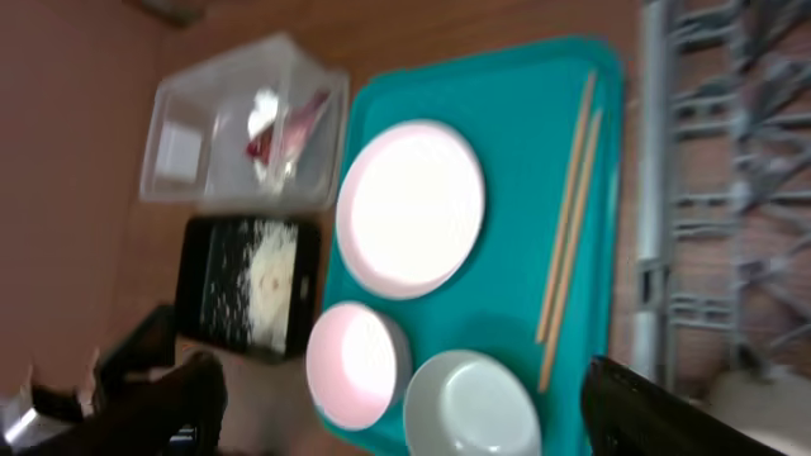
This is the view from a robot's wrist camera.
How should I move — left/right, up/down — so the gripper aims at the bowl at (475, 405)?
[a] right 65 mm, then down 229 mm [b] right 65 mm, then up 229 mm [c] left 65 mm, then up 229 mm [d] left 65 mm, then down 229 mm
a
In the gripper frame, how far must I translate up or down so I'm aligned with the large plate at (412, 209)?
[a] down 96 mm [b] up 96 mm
a
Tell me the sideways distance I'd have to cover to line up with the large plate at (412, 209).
right 9 mm
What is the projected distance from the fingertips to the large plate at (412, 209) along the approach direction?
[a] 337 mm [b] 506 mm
a
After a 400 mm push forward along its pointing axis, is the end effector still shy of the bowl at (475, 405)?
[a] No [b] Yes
a
